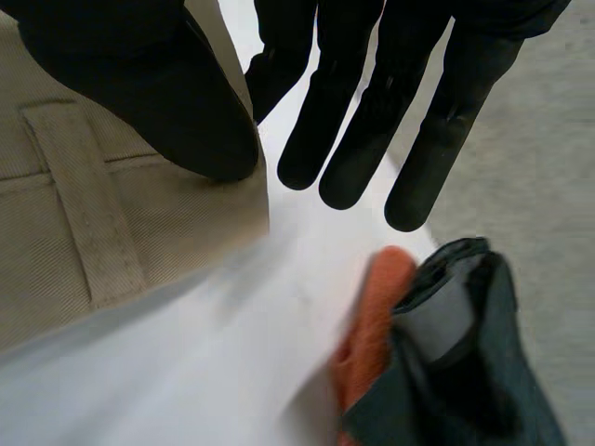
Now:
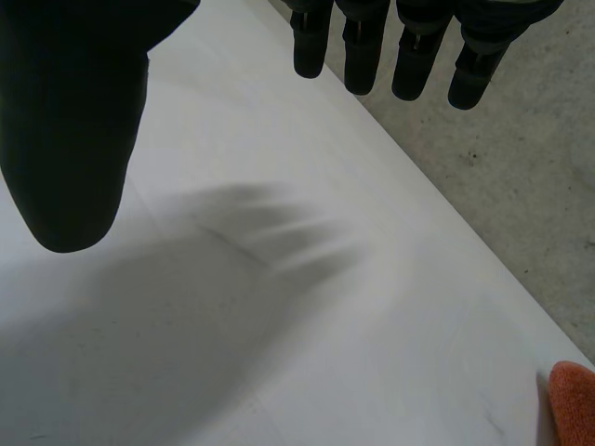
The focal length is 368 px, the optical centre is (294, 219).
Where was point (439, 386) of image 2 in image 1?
[249, 260]
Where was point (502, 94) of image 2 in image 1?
out of view
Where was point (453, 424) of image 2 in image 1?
[251, 294]
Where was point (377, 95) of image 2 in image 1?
out of view
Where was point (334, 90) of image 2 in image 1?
out of view
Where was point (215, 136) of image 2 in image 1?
out of view
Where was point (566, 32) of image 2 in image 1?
out of view
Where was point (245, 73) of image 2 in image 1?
out of view
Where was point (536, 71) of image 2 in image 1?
out of view
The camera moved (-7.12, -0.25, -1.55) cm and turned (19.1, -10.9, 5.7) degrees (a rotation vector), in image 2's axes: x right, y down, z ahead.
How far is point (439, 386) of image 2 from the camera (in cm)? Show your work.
Match in image 1: (249, 260)
Lens distortion: small
With the camera's turn undone = (249, 260) rotated by (-19.1, 10.9, -5.7) degrees = (330, 395)
Parallax in x = 330 - 439 = -109 px
Pixels from centre = 330 - 294 = 36 px
Depth = (focal length * move right - pixels from centre * move ahead) / parallax = (368 * (-7.12) - 36 * (-1.55)) / (-109) = (-2620.16 - (-55.8)) / (-109) = -2564.36 / (-109) = 23.5 cm
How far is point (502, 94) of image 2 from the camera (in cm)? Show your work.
Match in image 1: out of view, so can't triangulate
Estimated depth: about 55.2 cm
